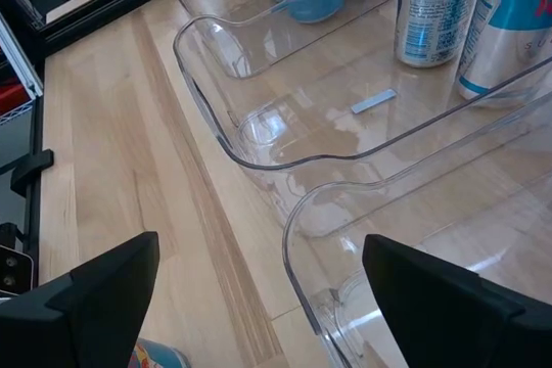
Q1. left or right to line up w/ the blue-tabbed soda can at 510,44?
A1. From what I can see, right.

Q2. tcp to the blue-tabbed soda can at 510,44 along the approach axis, how far
A2. 12.7 centimeters more.

Q3. Which way, up or down in its own camera frame, should the end effector shift to point directly at the blue-tabbed soda can at 510,44?
A3. Up from the camera's view.

